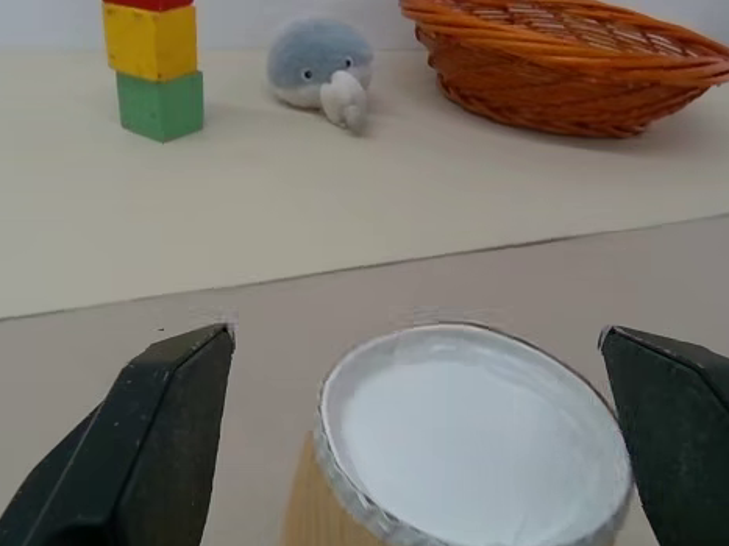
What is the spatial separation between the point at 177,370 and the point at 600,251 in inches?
11.68

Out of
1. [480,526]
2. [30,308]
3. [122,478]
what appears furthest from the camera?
[30,308]

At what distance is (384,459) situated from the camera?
0.09m

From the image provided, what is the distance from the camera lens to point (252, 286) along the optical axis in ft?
0.90

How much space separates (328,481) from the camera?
91mm

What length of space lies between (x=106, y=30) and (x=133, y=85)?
0.109 ft

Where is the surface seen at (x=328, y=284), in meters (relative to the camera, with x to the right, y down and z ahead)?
(-0.016, 0.005, 0.280)

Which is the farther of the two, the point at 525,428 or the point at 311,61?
the point at 311,61

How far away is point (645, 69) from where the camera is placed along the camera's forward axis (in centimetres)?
42.7

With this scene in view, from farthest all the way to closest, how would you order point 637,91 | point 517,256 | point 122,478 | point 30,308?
point 637,91 → point 517,256 → point 30,308 → point 122,478

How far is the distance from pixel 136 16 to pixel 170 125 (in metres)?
0.07

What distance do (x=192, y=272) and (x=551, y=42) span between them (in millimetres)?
296

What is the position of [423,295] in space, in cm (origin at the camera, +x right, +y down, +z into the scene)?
(2.7, 1.0, 28.0)

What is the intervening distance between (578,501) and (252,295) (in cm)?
19.8

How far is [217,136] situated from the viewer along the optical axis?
0.41m

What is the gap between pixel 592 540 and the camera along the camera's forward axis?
8.5 centimetres

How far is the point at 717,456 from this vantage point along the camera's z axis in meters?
0.07

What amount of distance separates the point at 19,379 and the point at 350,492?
0.17 meters

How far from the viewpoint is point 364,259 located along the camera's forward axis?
30.1cm

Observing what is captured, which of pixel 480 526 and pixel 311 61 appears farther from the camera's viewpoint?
pixel 311 61

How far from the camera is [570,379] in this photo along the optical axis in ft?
0.36

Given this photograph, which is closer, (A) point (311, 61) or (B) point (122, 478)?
(B) point (122, 478)

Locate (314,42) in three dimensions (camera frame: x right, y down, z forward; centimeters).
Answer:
(-3.6, -16.6, 45.2)
